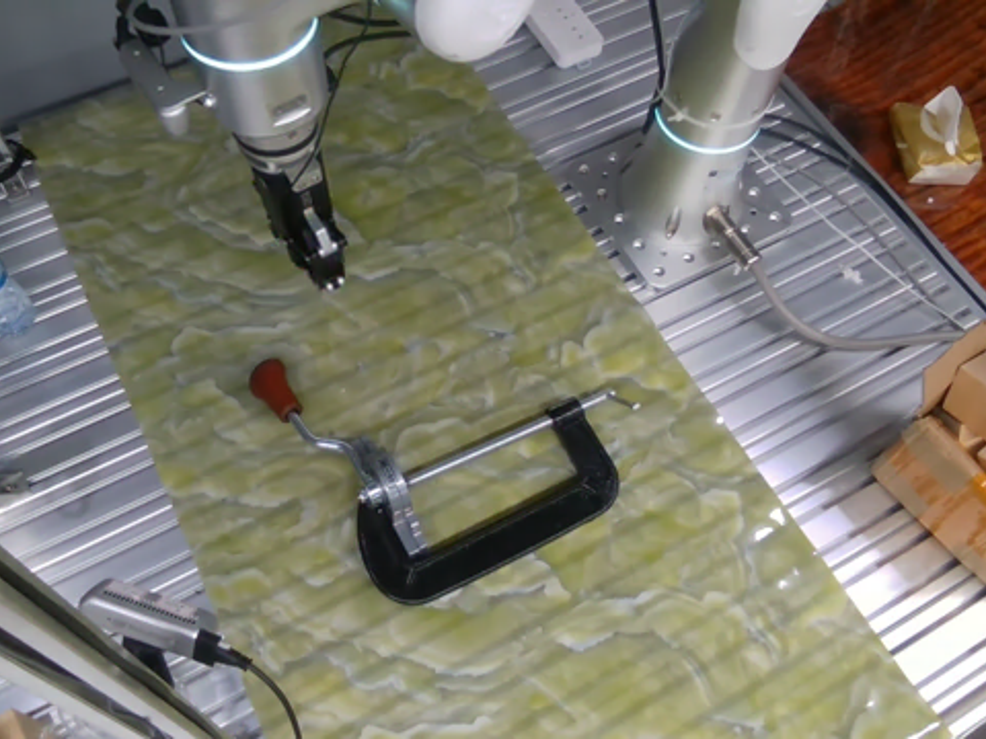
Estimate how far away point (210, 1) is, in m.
0.627
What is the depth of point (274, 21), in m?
0.652
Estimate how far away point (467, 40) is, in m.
0.629
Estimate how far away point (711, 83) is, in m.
0.994
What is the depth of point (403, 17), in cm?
63.8
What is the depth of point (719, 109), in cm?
101.9
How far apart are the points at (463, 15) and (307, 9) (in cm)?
13.1
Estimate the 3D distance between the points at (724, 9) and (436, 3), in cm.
42.5
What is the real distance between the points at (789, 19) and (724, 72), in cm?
8.7
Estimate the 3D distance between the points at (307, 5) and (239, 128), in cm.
11.4
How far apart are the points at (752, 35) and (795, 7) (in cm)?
4.5
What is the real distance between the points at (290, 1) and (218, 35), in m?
0.055
